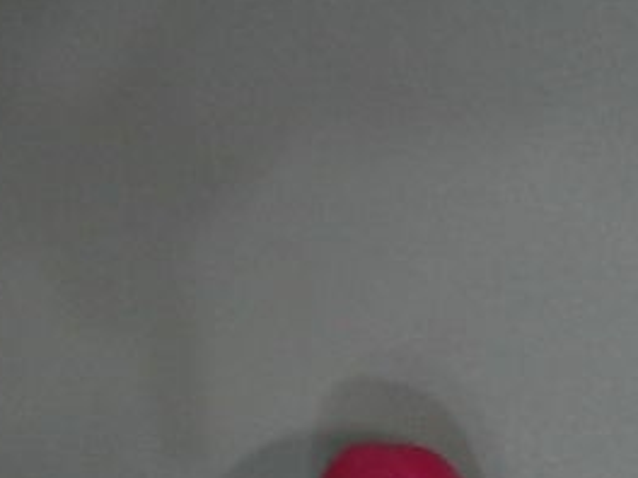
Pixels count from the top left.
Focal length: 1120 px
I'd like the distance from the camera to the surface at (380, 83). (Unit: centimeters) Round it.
Looks like 18 cm.
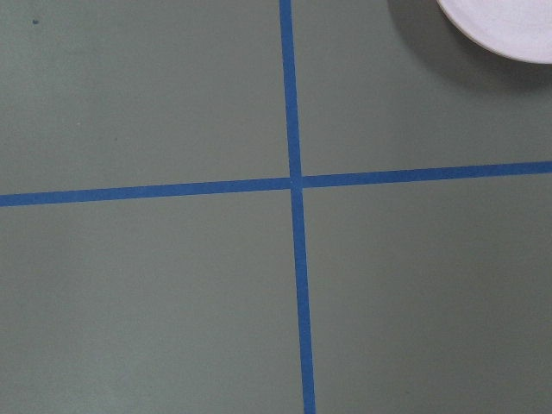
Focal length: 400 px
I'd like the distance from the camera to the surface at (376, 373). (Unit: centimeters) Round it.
Looks like 34 cm.
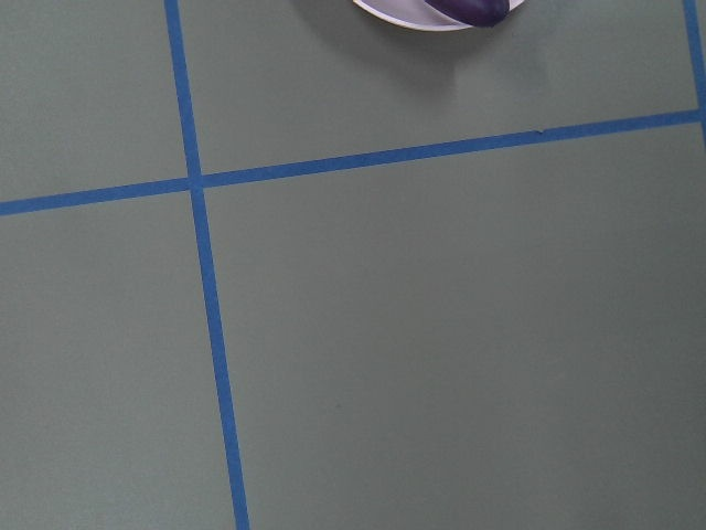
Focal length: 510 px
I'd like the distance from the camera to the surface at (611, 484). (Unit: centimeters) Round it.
Looks like 39 cm.
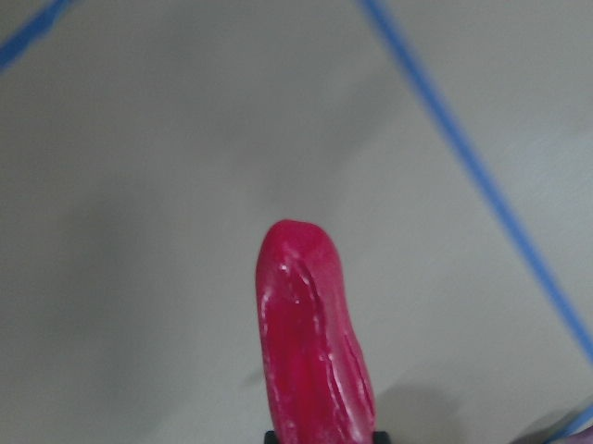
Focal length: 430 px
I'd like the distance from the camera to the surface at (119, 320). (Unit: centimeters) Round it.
Looks like 24 cm.
